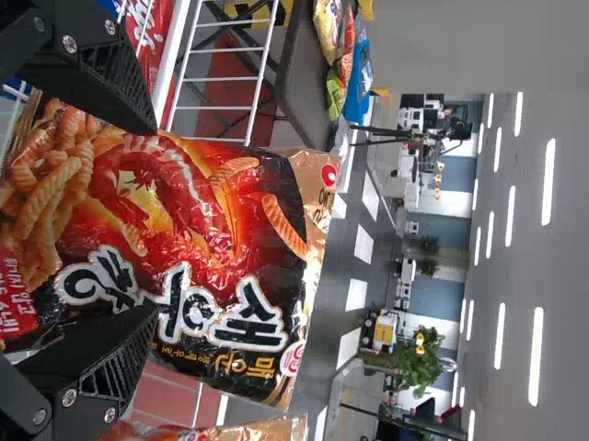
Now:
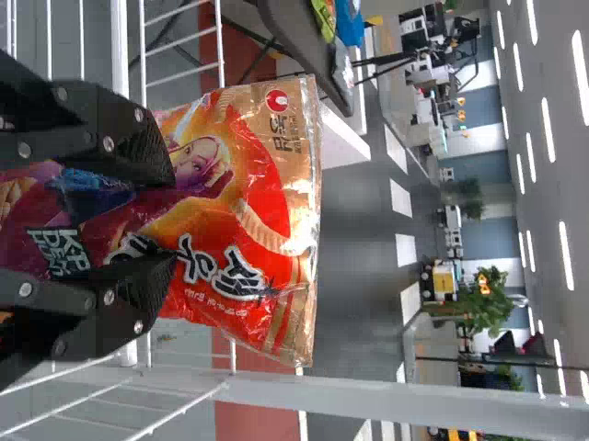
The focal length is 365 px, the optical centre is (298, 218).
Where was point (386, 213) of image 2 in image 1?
[347, 256]
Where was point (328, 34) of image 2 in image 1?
[333, 113]
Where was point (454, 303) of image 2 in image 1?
[388, 355]
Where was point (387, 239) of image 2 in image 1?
[342, 282]
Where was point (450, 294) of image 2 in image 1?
[387, 346]
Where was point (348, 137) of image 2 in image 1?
hidden
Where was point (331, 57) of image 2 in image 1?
[331, 135]
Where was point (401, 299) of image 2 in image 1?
[341, 342]
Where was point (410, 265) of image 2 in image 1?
[357, 311]
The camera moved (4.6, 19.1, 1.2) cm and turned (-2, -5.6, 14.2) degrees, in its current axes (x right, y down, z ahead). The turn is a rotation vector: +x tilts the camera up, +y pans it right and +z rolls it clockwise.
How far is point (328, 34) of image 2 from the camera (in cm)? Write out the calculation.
Same point in image 1: (333, 113)
Lens distortion: small
With the camera's turn undone = (333, 113) rotated by (2, 5.6, -14.2) degrees = (340, 88)
Parallax in y = 88 - 34 = 54 px
Pixels from centre = 88 - 218 = -130 px
Depth = (focal length * move down - pixels from centre * move ahead) / parallax = (365 * 19.1 - (-130) * 1.2) / 54 = (6971.5 - (-156)) / 54 = 7127.5 / 54 = 132.0 cm
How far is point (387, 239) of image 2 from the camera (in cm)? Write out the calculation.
Same point in image 1: (342, 282)
Lens distortion: small
With the camera's turn undone = (342, 282) rotated by (2, 5.6, -14.2) degrees = (391, 253)
Parallax in y = 253 - 239 = 14 px
Pixels from centre = 253 - 218 = 35 px
Depth = (focal length * move down - pixels from centre * move ahead) / parallax = (365 * 19.1 - 35 * 1.2) / 14 = (6971.5 - 42) / 14 = 6929.5 / 14 = 495.0 cm
